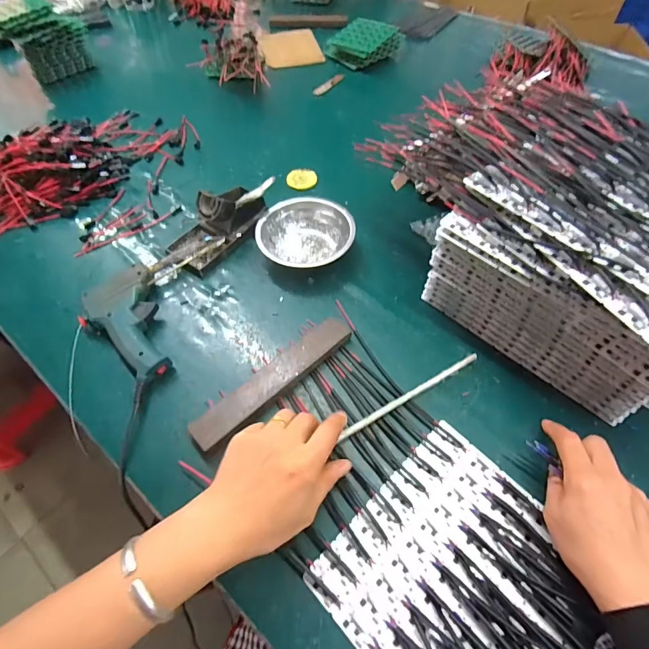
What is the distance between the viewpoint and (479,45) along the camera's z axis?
2.704ft

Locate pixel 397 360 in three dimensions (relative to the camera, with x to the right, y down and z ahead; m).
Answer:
(0.083, 0.041, 0.440)

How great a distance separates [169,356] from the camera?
1.439 ft

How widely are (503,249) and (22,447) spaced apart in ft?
4.002

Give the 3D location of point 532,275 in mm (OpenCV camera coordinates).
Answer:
(193, -46, 357)

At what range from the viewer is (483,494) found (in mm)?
362

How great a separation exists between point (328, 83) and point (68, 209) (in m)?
0.546

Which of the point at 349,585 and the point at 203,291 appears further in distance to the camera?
the point at 203,291

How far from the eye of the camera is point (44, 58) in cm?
77.8

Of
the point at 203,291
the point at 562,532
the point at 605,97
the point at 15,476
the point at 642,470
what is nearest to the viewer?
the point at 562,532

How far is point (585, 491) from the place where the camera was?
0.310 metres

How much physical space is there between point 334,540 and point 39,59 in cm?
102.6

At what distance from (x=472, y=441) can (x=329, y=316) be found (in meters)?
0.210

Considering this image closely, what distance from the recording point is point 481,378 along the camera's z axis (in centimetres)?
43.0

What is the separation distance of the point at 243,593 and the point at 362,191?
0.527 metres

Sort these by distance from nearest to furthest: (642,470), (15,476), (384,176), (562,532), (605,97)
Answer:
(562,532)
(642,470)
(384,176)
(605,97)
(15,476)

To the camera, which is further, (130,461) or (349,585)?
(130,461)

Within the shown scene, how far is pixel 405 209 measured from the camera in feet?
1.899

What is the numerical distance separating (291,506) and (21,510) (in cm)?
105.9

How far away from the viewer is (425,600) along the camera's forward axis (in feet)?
1.039

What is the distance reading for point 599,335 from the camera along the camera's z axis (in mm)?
344

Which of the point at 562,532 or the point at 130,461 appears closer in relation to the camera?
the point at 562,532

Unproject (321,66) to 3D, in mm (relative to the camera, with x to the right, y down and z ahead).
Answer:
(-6, -550, 822)
